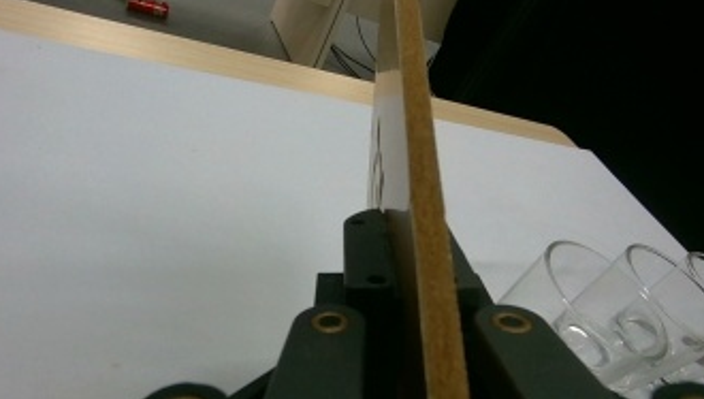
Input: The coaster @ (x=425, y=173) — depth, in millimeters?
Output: 72 mm.
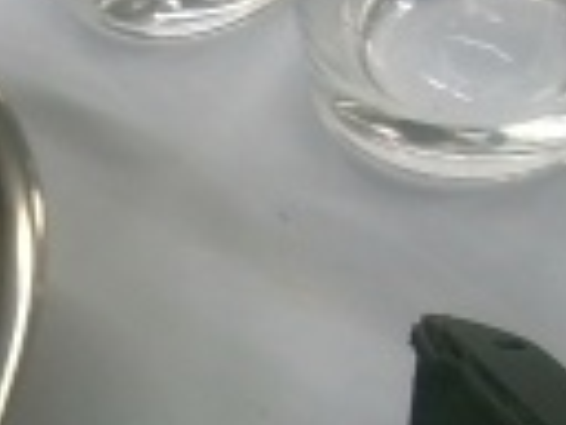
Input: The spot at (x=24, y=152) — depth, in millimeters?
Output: 146 mm.
